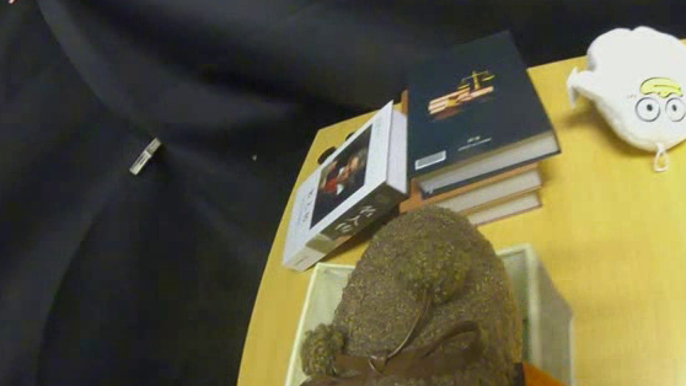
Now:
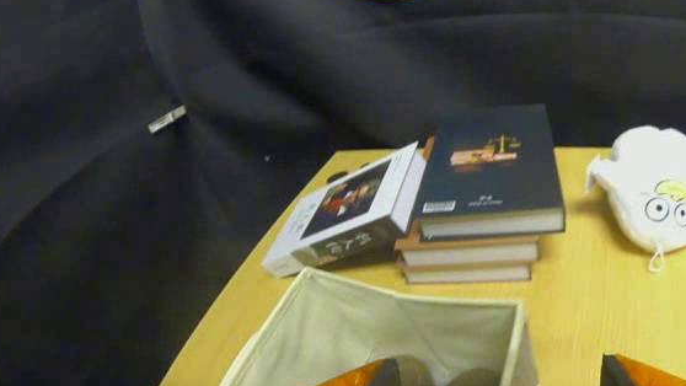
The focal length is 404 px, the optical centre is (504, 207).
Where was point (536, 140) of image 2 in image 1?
[508, 67]
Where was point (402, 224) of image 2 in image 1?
[401, 186]
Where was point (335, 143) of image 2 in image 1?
[313, 122]
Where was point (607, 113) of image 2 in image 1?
[572, 27]
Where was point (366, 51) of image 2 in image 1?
[312, 27]
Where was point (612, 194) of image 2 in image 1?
[599, 103]
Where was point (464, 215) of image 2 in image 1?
[457, 162]
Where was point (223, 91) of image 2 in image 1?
[187, 110]
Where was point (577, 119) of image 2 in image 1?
[543, 39]
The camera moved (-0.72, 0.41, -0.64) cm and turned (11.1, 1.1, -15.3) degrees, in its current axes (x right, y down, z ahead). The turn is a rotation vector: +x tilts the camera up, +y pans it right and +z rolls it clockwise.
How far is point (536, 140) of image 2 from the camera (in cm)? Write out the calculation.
Match in image 1: (508, 67)
Lens distortion: too large to triangulate
Depth by eye ≈ 52.8 cm
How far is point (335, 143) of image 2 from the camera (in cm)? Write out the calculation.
Match in image 1: (313, 122)
Lens distortion: too large to triangulate
Depth by eye ≈ 82.5 cm
